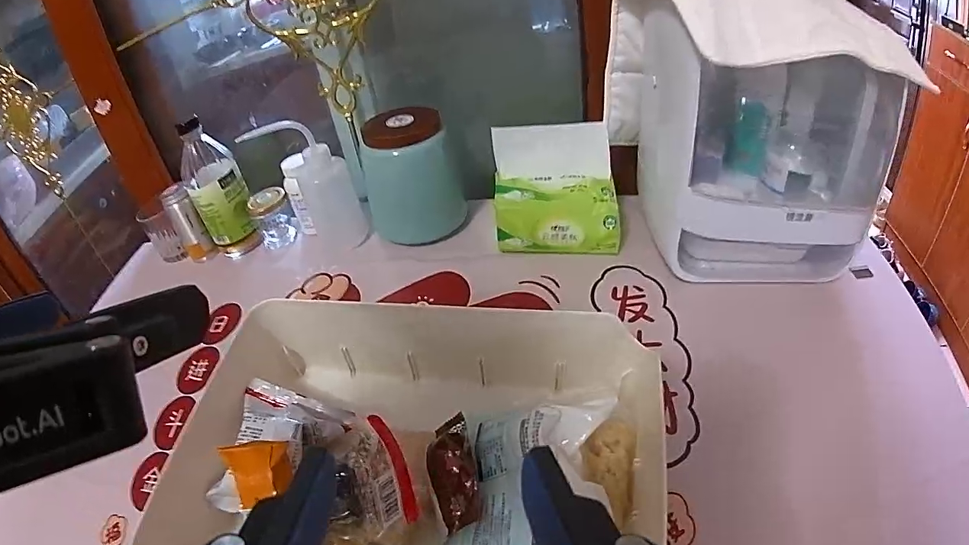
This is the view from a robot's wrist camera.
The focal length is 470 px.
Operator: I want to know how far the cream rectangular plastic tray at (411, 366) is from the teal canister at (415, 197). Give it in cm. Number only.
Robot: 19.6
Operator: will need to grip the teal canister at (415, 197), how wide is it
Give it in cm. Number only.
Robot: 9.7
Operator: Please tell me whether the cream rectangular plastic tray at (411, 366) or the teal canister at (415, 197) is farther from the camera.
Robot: teal canister
